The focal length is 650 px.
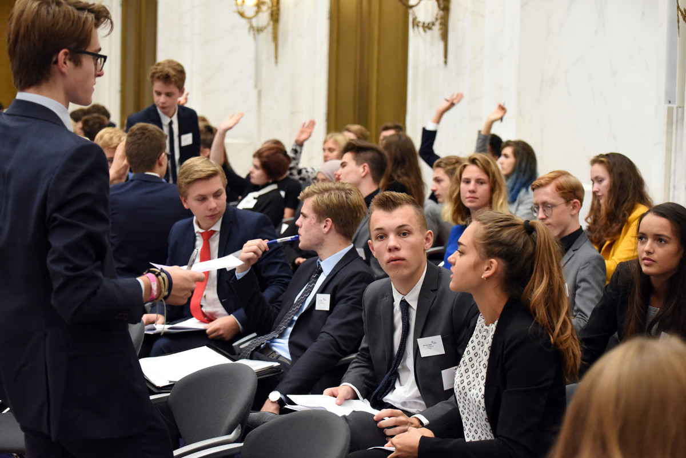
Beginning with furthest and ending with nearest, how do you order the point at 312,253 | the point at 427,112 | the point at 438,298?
1. the point at 427,112
2. the point at 312,253
3. the point at 438,298

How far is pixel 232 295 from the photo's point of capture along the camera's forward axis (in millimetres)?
3564

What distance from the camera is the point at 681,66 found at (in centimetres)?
396

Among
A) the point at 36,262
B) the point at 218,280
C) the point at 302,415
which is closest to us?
the point at 36,262

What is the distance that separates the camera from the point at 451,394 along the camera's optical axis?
243 centimetres

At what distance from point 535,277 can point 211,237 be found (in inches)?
83.6

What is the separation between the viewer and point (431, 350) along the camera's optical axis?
96.2 inches

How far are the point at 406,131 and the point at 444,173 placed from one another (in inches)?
136

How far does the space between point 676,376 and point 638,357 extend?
5 centimetres

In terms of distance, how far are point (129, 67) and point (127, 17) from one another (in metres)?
0.74

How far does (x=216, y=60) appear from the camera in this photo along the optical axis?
9.66m

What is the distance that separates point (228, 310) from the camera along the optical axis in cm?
357

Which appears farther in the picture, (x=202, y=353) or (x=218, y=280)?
(x=218, y=280)

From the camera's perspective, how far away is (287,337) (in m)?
3.22

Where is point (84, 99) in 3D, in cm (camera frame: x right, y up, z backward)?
(-68, 34, -171)

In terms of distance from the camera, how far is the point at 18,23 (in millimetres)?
1588

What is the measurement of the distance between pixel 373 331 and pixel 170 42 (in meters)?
8.11

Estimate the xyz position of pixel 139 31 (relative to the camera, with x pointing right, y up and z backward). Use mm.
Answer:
(-3055, 2965, -9836)

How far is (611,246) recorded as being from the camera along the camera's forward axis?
372cm

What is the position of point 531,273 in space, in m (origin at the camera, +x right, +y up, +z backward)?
(0.59, -0.14, -2.07)

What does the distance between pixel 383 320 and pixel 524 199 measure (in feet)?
8.76

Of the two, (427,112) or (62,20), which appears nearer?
(62,20)

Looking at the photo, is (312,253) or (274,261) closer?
(274,261)
